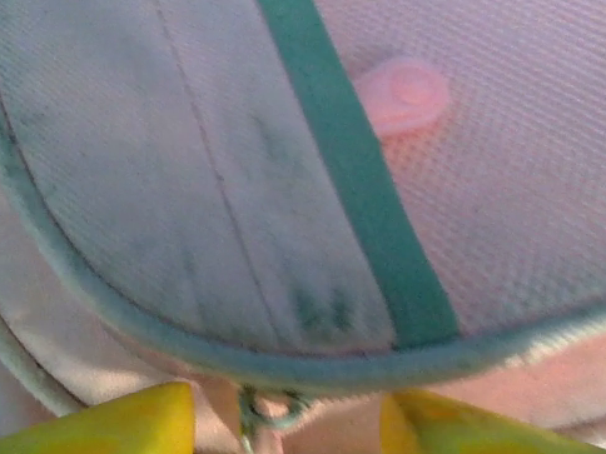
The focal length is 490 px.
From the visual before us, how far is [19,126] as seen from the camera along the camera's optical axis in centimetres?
9.2

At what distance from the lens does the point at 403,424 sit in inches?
3.05

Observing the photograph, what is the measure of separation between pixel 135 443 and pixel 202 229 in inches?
1.50

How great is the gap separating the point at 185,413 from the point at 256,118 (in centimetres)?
5.7

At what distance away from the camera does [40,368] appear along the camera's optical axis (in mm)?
110

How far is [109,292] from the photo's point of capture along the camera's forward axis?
0.083 metres

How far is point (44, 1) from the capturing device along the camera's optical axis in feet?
0.337

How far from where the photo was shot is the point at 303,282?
0.283 feet

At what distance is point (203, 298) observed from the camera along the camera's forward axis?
0.278 ft

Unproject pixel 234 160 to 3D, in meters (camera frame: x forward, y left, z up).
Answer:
(0.095, 0.013, 0.013)

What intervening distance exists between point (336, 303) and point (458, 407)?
0.026m

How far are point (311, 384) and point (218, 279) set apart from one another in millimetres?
24

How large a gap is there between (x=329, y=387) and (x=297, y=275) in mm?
20

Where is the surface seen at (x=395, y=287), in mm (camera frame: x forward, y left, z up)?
(85, -16, -10)

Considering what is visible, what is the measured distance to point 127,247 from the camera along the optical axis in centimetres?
8.7

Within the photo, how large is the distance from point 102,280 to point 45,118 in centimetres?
3.6

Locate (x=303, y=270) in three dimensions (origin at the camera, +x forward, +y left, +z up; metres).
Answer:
(0.087, 0.000, -0.008)

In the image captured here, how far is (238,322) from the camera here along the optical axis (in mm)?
84
